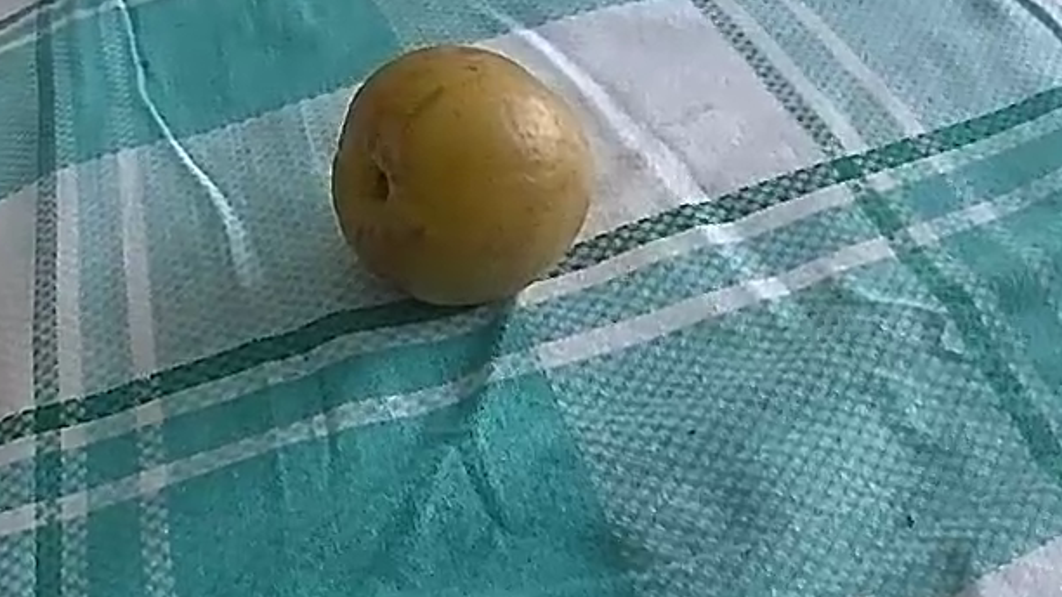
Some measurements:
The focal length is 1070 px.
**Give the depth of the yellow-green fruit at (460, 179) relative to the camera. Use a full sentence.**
The depth of the yellow-green fruit at (460, 179) is 7.2 inches.

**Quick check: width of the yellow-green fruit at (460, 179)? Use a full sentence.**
Edge to edge, the yellow-green fruit at (460, 179) spans 1.9 inches.

